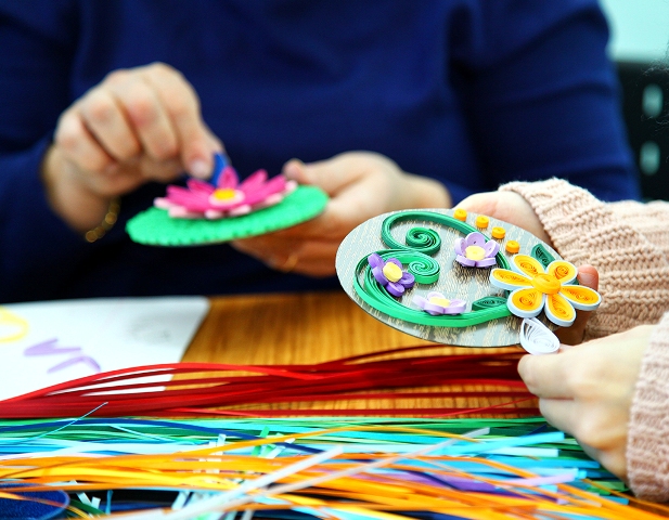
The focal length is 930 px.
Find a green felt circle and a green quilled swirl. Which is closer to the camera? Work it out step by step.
Green felt circle: at (226, 228), depth ≈ 52.6 cm
Green quilled swirl: at (423, 272), depth ≈ 42.6 cm
Depths: 42.6 < 52.6
Answer: green quilled swirl
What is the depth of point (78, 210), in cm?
65.1
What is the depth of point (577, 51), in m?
0.691
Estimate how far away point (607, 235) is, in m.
0.447
